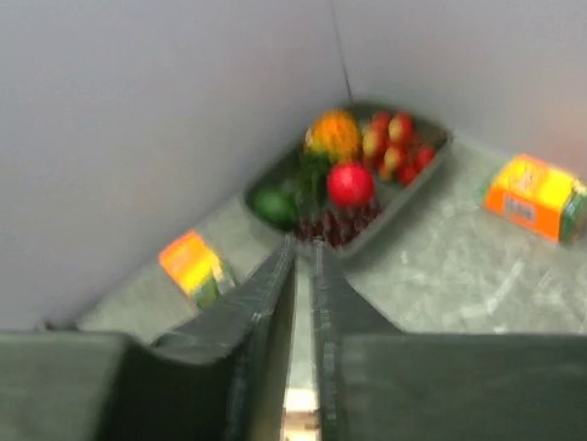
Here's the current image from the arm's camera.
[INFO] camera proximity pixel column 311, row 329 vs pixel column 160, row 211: pixel column 311, row 329
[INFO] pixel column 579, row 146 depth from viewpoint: 69.2 centimetres
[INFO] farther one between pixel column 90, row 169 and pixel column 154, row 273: pixel column 154, row 273
